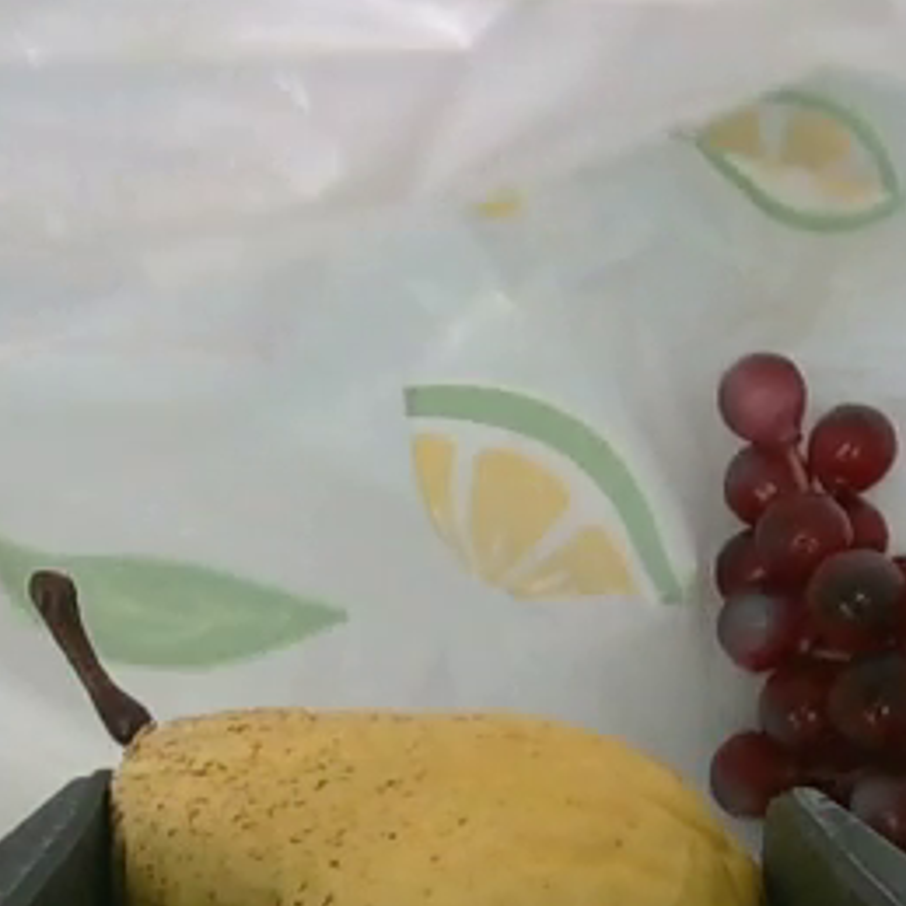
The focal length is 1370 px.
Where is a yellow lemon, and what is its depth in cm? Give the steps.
Pixel: (540, 508)
Edges: (419, 489), (646, 495)
Size in the image = √((646 - 419)² + (495 - 489)²) = 227 px
True size ≈ 5.6 cm
Distance = focal length × true size / size in the image = 1370 × 5.6 / 227 = 33.8 cm
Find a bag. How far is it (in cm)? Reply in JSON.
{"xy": [260, 222], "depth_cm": 35.9}
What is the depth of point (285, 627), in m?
0.335
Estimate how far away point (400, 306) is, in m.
0.351
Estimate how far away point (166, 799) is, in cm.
13.0
